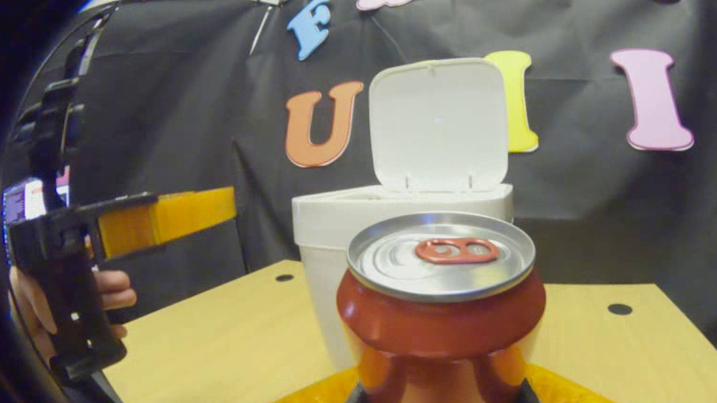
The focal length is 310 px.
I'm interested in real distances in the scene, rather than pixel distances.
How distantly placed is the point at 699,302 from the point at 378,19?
1325 mm

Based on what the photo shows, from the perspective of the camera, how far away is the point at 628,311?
1.229 ft

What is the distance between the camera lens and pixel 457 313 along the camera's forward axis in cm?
6.7

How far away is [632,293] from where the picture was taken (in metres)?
0.435

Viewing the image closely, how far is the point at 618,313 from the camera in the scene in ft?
1.256

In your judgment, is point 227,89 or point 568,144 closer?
point 568,144

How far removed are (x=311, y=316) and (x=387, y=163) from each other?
1.300 ft

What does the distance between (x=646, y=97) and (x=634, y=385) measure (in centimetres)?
64.7

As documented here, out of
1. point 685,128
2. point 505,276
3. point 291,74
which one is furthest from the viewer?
point 291,74

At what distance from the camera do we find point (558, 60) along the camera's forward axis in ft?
1.750

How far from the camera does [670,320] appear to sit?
11.40 inches

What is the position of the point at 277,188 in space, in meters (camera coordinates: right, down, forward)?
(-0.296, -0.059, 1.074)

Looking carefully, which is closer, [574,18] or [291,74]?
[574,18]

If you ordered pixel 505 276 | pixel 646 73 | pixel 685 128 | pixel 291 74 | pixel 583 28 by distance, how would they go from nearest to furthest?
pixel 505 276 < pixel 685 128 < pixel 646 73 < pixel 583 28 < pixel 291 74

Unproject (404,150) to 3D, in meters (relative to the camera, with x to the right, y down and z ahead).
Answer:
(0.061, -0.082, 0.416)

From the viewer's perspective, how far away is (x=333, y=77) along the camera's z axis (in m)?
0.941

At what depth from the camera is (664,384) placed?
164 millimetres

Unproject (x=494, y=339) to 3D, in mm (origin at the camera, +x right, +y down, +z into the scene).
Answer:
(32, 40, 63)

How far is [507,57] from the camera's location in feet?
1.988

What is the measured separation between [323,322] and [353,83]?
81.9cm

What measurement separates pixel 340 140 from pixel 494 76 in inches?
24.92

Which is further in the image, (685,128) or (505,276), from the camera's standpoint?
(685,128)

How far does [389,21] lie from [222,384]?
3.620 feet
